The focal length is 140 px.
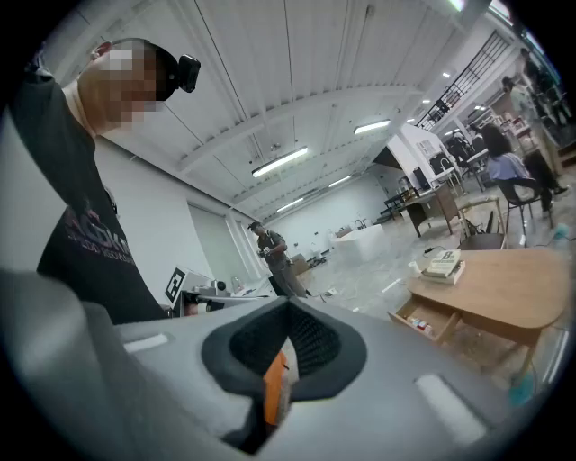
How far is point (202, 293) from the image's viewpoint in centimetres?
17.8

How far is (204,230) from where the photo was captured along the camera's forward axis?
94.03 inches

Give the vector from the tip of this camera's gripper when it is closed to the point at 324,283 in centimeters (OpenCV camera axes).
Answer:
(78.2, 110.7, 272.6)

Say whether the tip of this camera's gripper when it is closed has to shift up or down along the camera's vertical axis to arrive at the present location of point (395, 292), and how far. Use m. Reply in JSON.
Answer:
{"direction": "down", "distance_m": 0.682}

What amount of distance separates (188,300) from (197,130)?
2.126m

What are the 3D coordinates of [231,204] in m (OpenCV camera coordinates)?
(-1.522, -0.683, 3.394)

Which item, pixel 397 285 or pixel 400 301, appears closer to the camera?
pixel 400 301

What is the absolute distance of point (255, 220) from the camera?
4.871m

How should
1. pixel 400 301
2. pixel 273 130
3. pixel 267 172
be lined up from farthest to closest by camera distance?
pixel 267 172, pixel 273 130, pixel 400 301

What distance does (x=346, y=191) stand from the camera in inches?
181.93

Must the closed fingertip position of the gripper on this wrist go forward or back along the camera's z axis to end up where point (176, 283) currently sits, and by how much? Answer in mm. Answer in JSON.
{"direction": "forward", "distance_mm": 66}

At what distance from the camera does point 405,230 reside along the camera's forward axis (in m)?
2.910

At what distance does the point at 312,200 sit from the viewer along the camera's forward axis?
188.23 inches

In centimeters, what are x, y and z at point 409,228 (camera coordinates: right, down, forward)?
(312.3, -6.3, 286.2)

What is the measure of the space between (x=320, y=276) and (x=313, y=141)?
130.29 inches

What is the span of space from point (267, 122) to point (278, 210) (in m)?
3.216

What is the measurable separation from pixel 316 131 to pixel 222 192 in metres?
2.502

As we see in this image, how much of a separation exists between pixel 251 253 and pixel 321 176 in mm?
3594

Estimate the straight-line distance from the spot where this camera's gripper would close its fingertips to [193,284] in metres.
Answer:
0.167

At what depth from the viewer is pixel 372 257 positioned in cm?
262.1

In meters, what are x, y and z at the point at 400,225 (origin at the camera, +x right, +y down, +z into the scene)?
(3.415, -0.158, 3.503)

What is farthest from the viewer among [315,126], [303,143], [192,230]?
[303,143]

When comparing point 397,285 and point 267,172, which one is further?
point 267,172

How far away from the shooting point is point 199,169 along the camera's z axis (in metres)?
1.974

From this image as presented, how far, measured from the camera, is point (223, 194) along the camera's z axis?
10.066 ft

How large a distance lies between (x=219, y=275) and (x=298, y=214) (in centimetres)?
335.2

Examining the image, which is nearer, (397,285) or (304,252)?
(397,285)
